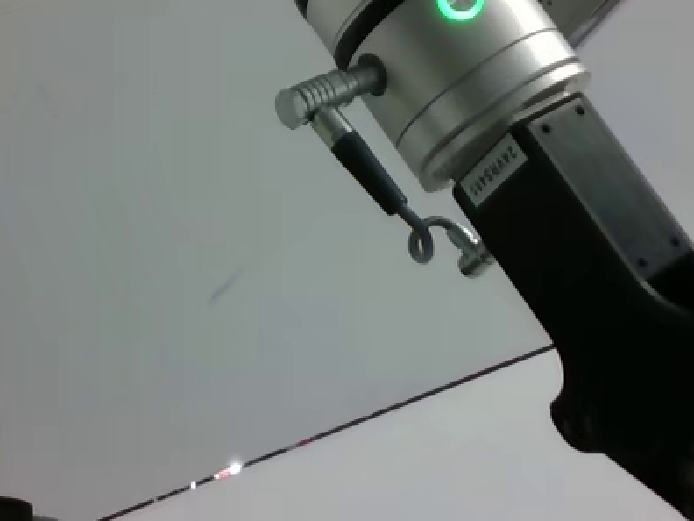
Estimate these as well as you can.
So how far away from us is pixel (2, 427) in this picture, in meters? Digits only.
0.733
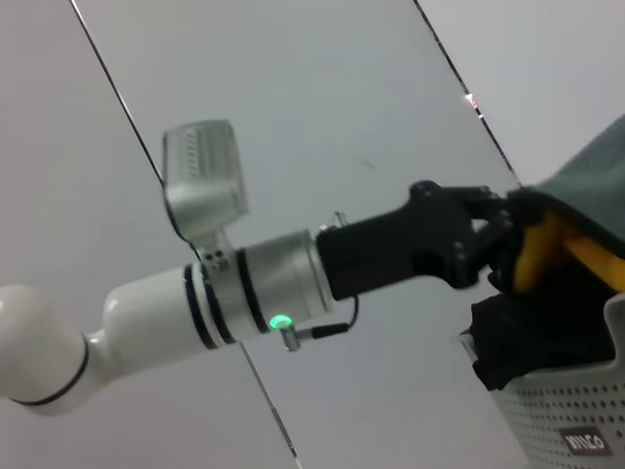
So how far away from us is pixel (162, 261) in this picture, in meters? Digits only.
0.790
